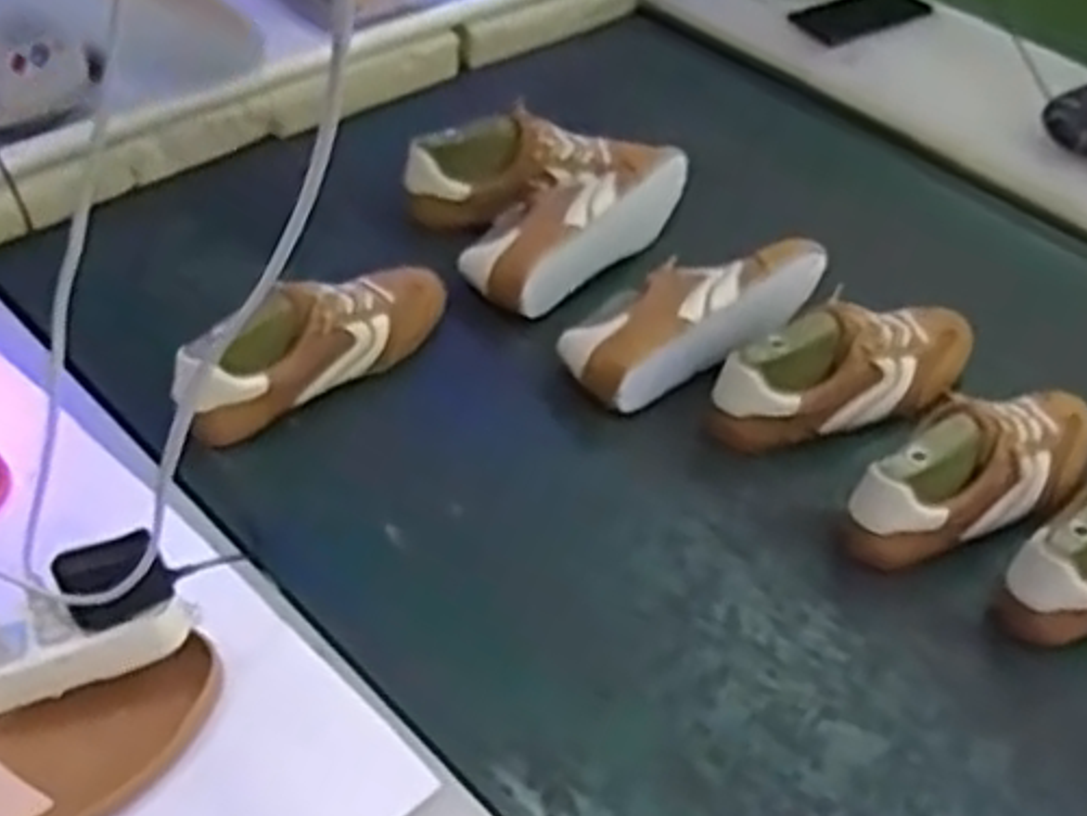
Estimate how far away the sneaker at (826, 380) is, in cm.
100.0
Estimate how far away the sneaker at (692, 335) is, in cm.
102.1
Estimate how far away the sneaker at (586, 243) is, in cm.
111.0
